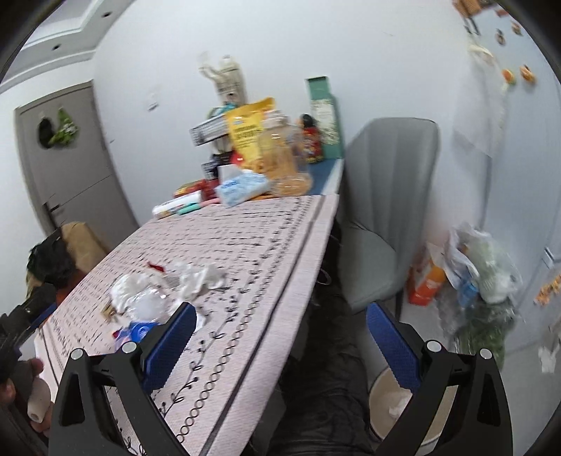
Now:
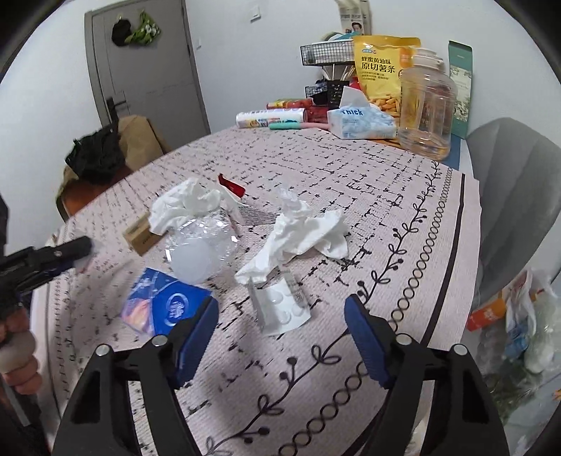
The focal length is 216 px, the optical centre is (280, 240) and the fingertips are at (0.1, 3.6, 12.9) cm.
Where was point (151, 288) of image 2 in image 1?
[128, 330]
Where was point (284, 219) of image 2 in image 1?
[182, 276]
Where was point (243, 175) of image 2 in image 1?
[165, 258]
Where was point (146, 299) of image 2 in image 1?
[126, 335]
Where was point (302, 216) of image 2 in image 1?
[189, 272]
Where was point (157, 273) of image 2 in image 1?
[128, 324]
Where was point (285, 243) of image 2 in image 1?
[186, 288]
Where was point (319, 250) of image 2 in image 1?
[207, 287]
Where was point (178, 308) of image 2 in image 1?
[144, 333]
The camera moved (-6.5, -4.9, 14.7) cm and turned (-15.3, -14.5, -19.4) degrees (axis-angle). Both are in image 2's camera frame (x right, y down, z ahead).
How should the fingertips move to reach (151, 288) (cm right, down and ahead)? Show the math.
In image 1: (128, 330)
Lens distortion: too large to triangulate
Depth ≈ 14.9 cm
Right of the camera ≈ -10.3 cm
Down from the camera ≈ 3.8 cm
Offset = (right, down, depth) - fingertips = (-10.3, 3.8, 14.9) - (0.1, 3.6, 12.9) = (-10.4, 0.2, 2.0) cm
If I closed now, would that point be between the fingertips? no
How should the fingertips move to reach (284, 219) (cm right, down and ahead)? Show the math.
In image 1: (182, 276)
Lens distortion: too large to triangulate
Depth ≈ 17.0 cm
Right of the camera = (x - centre x) × depth / focal length = (284 - 280) × 17.0 / 216 = 0.3 cm
Down from the camera = (y - centre y) × depth / focal length = (219 - 240) × 17.0 / 216 = -1.7 cm
Offset = (right, down, depth) - fingertips = (0.3, -1.7, 17.0) - (0.1, 3.6, 12.9) = (0.2, -5.3, 4.1) cm
If I closed now, would that point be between the fingertips? no
